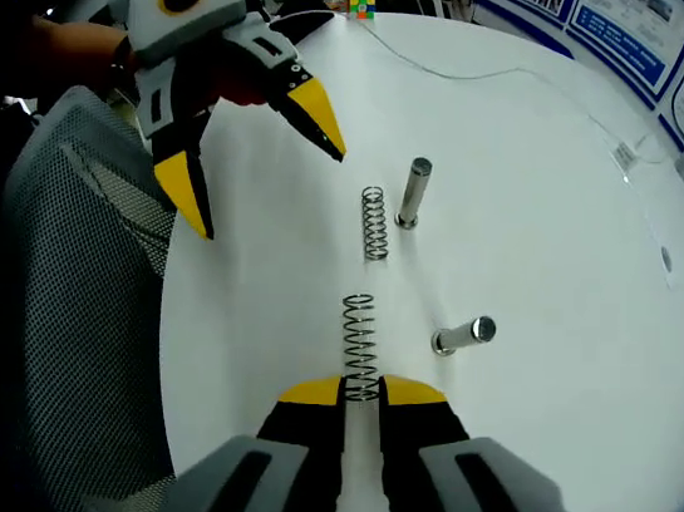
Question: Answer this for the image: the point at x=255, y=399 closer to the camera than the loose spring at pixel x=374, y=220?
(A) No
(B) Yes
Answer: (B) Yes

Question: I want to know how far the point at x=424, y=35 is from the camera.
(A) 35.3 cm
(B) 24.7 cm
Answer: (A) 35.3 cm

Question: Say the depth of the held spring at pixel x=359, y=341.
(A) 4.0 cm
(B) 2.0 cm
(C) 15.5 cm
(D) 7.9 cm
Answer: (C) 15.5 cm

